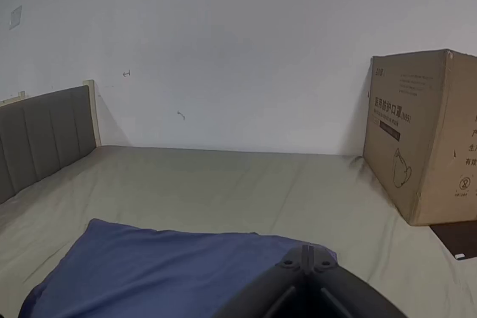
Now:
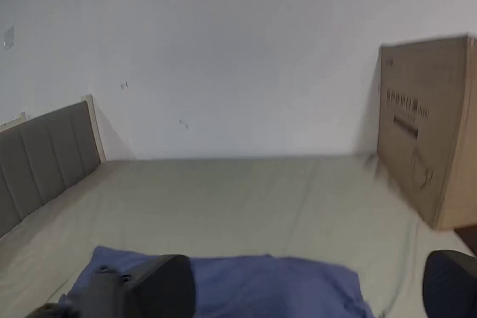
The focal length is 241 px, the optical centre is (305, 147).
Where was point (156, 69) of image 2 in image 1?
[159, 60]
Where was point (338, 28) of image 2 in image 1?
[334, 37]
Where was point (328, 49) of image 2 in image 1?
[323, 55]
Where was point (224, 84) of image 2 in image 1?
[223, 80]
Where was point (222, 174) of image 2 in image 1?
[215, 164]
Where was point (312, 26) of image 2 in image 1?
[310, 33]
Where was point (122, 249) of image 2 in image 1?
[116, 222]
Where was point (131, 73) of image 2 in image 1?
[135, 62]
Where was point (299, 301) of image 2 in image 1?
hidden
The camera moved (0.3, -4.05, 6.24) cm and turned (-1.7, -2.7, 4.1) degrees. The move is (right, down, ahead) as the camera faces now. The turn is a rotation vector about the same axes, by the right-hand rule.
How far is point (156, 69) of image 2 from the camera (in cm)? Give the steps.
Same point in image 1: (159, 60)
Lens distortion: too large to triangulate
Depth ≈ 96.9 cm
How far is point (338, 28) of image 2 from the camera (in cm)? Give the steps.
Same point in image 1: (334, 37)
Lens distortion: too large to triangulate
Depth ≈ 95.3 cm
